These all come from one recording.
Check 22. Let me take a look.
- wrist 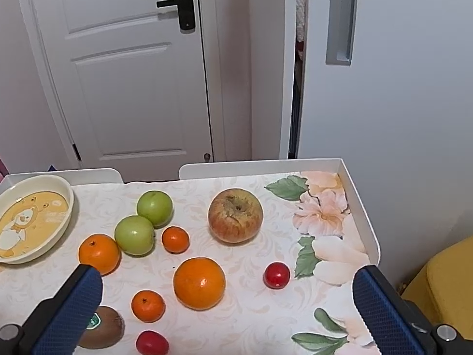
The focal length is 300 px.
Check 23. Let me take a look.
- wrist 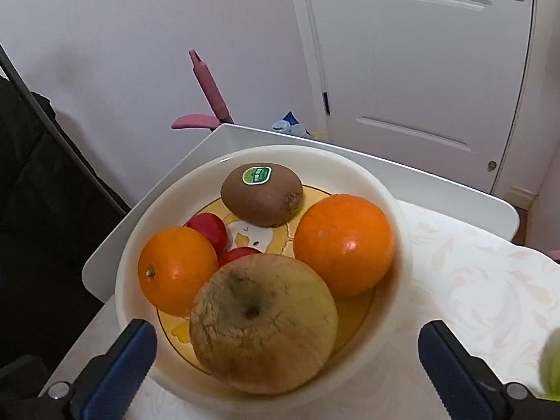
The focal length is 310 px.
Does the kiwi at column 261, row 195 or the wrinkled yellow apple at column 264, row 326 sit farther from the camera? That would be the kiwi.
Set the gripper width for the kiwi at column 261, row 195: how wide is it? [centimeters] Looks like 6.2cm.
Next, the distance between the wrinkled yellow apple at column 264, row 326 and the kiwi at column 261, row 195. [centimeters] They're about 10.8cm apart.
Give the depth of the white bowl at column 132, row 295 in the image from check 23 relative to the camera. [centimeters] That's 19.4cm.
